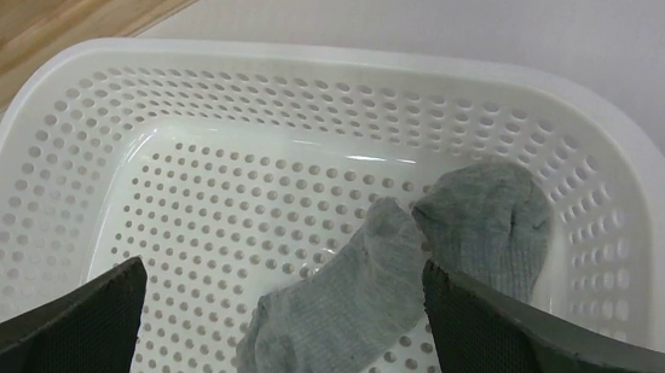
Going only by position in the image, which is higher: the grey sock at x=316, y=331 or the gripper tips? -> the gripper tips
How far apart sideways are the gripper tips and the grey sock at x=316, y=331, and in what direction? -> 1.7 centimeters right
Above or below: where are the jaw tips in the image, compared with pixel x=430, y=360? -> above
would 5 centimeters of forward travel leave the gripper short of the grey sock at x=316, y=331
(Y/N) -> N
